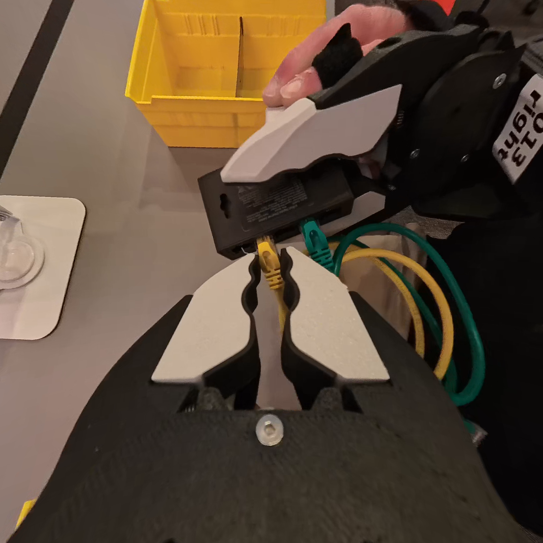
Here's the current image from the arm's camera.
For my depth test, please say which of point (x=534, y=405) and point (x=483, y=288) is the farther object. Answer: Point (x=483, y=288).
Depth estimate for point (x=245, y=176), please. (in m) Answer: 0.117 m.
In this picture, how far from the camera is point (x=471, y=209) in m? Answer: 0.306 m.
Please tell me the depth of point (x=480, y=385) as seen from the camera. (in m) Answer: 0.185 m.
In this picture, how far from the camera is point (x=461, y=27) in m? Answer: 0.098 m.
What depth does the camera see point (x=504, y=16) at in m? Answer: 1.497 m.
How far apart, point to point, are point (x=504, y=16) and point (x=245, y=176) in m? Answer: 2.634 m.
